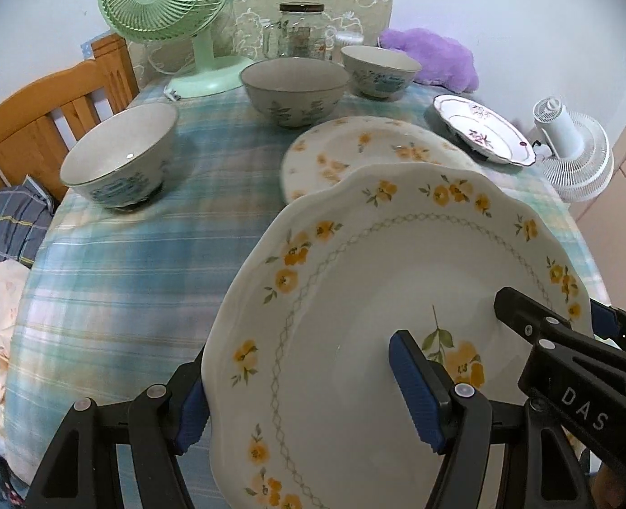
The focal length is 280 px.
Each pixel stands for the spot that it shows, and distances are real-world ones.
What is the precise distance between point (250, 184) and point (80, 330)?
0.206m

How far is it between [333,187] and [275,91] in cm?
18.3

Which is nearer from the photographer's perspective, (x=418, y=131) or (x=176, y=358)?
(x=176, y=358)

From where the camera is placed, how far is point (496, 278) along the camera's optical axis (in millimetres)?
132

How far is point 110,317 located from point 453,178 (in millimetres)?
252

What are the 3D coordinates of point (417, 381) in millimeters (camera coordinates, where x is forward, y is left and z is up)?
(81, -35, -42)

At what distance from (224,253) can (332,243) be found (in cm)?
12.1

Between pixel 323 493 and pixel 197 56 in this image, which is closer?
pixel 323 493

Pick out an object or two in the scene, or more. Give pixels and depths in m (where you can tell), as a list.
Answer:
- scalloped plate [375, 262]: 0.126 m
- glass jar [300, 30]

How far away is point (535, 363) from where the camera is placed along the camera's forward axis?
0.065 meters

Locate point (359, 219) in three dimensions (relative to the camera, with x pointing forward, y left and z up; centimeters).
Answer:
(12.3, -2.1, 1.6)

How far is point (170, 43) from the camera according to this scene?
0.399 metres

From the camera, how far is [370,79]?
32.9 centimetres

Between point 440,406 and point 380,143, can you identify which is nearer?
point 440,406

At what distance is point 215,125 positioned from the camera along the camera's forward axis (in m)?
0.313

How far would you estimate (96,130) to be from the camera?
20.2 cm

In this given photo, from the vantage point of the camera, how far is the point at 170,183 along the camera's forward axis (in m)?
0.252

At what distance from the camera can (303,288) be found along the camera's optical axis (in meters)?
0.111
